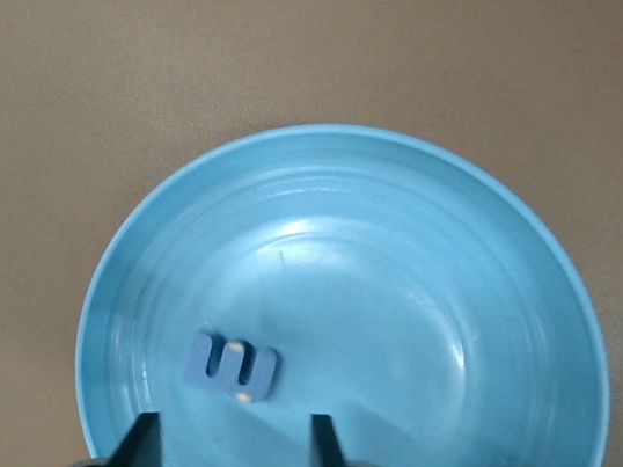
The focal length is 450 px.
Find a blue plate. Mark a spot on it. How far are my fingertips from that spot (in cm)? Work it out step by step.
Where the fingertips would meet: pixel (233, 452), depth ≈ 16.4 cm
Blue plate: pixel (409, 291), depth ≈ 17.7 cm
Ahead = object depth − fingertip depth = 17.7 − 16.4 = 1.3 cm
Right of the fingertips ≈ 6.8 cm
Down from the fingertips ≈ -5.9 cm
Distance = √(ahead² + right² + down²) = √(1.3² + 6.8² + (-5.9)²) = 9.1 cm
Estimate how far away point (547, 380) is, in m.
0.161
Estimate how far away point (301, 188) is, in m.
0.175
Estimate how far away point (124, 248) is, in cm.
17.9
